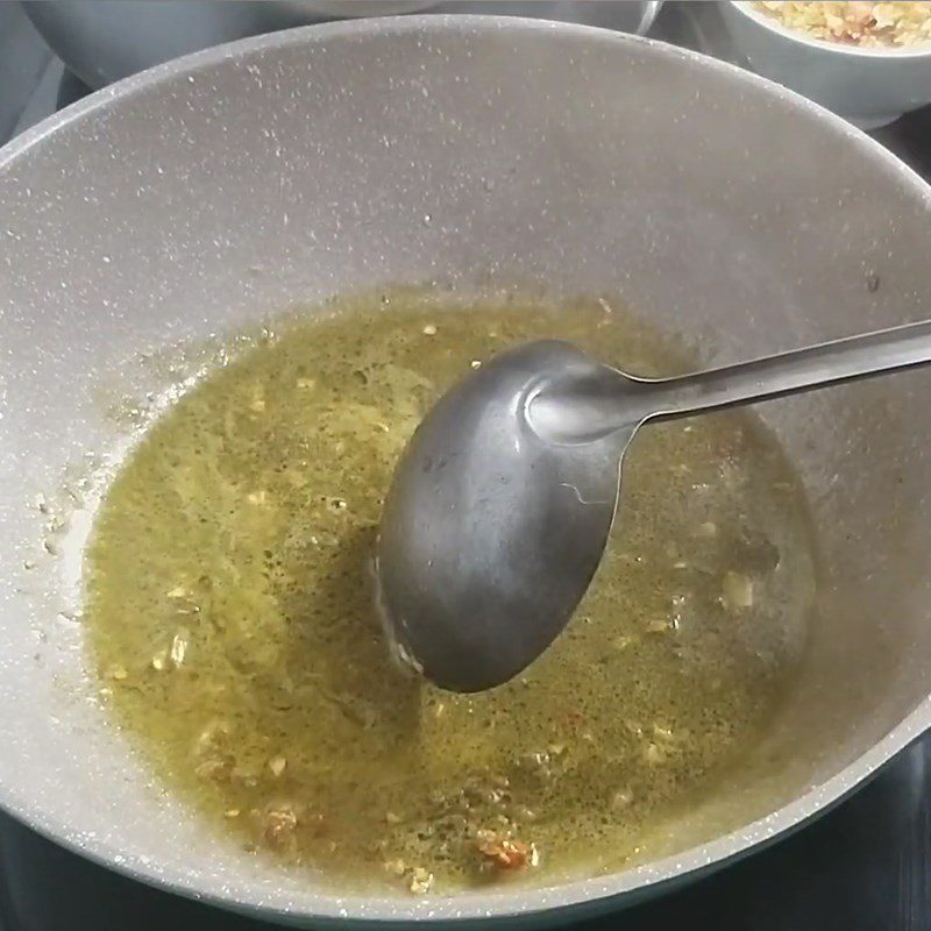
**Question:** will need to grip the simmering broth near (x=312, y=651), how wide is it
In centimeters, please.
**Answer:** 20 centimeters, roughly.

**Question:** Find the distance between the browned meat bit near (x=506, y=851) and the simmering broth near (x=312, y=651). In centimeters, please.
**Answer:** Roughly 9 centimeters.

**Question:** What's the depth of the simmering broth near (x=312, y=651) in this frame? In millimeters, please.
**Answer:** Estimated at 528 millimeters.

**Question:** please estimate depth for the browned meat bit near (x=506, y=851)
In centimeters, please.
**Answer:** It's 48 centimeters away.

